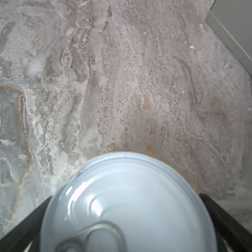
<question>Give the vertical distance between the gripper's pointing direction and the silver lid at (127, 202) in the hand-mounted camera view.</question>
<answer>up 29 mm</answer>
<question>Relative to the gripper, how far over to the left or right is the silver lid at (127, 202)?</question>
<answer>right 2 mm</answer>
